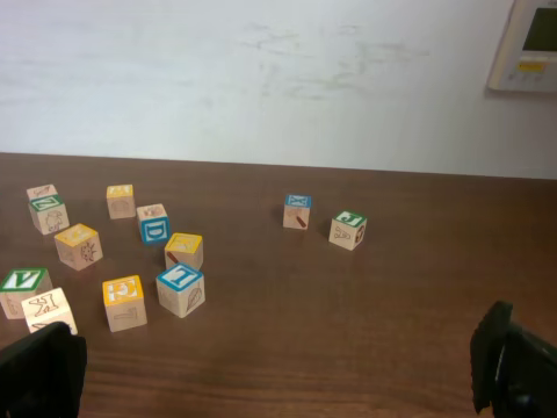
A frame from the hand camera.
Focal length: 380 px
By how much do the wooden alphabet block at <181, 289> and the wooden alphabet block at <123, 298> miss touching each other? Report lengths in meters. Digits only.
0.013
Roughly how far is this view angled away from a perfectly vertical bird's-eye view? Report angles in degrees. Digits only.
61
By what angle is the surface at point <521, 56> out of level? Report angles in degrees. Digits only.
89
